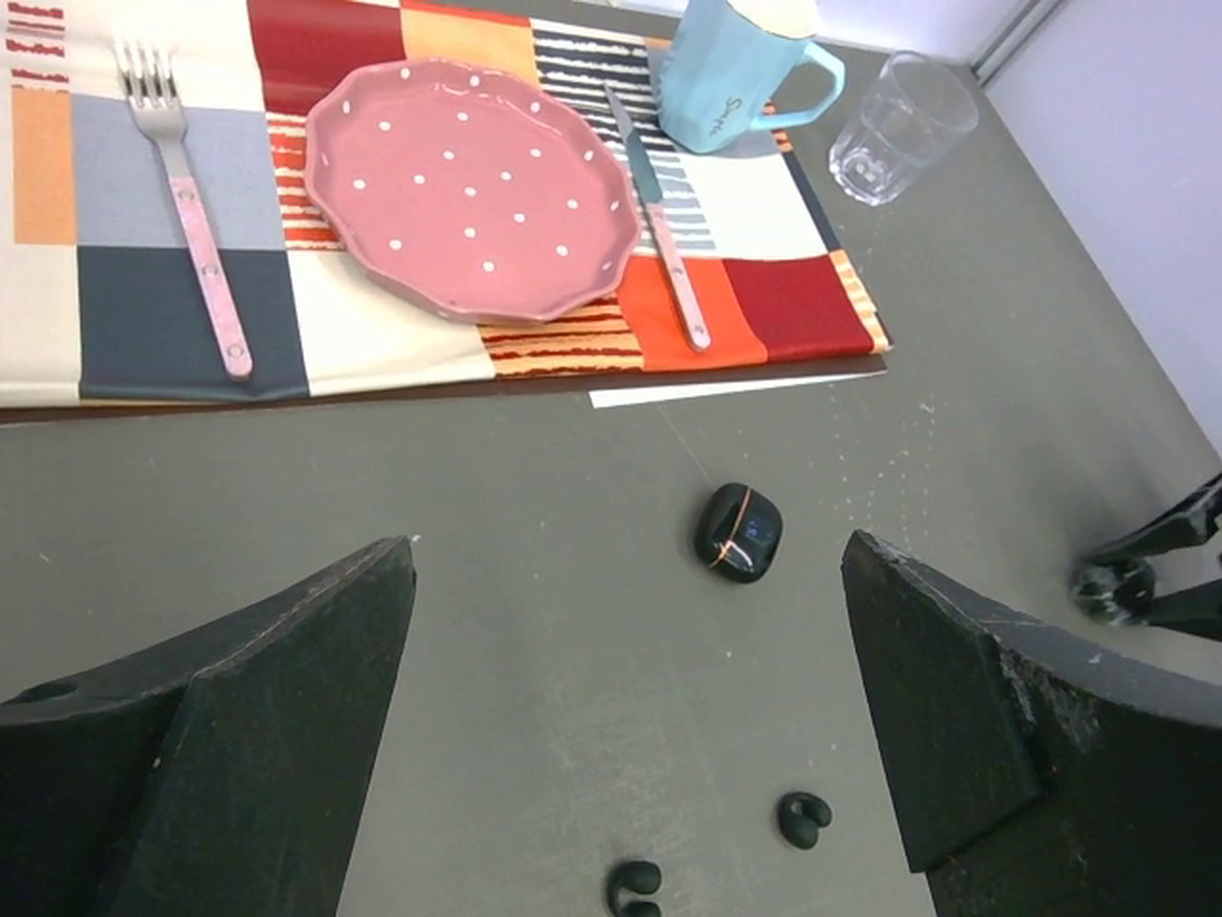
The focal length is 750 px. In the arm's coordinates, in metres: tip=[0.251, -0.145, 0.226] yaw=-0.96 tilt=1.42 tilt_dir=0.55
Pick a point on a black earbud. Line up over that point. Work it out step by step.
Black earbud: pixel (804, 812)
Spot straight below the gripper: (443, 737)
Gap right in the picture: about 0.177 m
Gap up in the picture: about -0.023 m
Picture right, in the arm's axes = (cos(yaw), sin(yaw)) = (cos(-0.96), sin(-0.96)) = (0.574, -0.819)
Picture up, in the arm's axes = (-sin(yaw), cos(yaw)) = (0.819, 0.574)
Move = gap right * picture right + gap up * picture up = 0.177 * (0.574, -0.819) + (-0.023) * (0.819, 0.574) = (0.083, -0.158) m
Goal = tip + move = (0.251, -0.145) + (0.083, -0.158) = (0.334, -0.303) m
Distance to move = sqrt(0.083^2 + (-0.158)^2) = 0.178 m
Already lined up (within 0.02 m)? 0.178 >= 0.02, so no
